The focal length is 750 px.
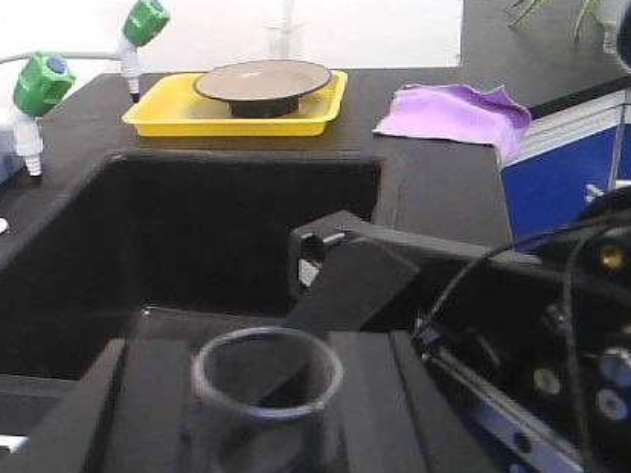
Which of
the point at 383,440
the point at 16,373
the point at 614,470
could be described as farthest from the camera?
the point at 16,373

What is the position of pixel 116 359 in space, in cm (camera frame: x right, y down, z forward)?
(-3.0, 1.9, 11.2)

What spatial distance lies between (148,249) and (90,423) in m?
1.014

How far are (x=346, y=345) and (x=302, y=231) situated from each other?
0.429ft

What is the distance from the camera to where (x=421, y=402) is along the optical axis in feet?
0.334

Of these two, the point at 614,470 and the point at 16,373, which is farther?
the point at 16,373

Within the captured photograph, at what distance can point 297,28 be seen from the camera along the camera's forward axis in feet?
4.322

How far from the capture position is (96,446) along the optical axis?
91 mm

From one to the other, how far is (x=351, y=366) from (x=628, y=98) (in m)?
1.375

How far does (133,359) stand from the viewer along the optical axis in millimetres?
113

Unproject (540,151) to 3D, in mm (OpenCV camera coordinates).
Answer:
(377, -144, 1294)

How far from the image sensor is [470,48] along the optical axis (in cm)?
147.5

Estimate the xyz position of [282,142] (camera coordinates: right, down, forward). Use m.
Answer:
(-0.047, -0.134, 1.058)

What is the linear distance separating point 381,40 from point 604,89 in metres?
0.380

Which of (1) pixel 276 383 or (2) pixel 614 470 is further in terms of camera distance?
(2) pixel 614 470

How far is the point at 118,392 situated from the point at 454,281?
11.7 cm

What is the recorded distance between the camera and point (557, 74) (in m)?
1.309

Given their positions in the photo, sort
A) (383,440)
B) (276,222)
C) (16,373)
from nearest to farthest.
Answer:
(383,440), (16,373), (276,222)

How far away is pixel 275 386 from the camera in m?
0.112

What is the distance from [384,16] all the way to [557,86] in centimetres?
31.7

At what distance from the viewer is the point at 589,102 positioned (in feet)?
4.281

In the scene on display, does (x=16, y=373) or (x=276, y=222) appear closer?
(x=16, y=373)

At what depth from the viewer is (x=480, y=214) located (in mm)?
844
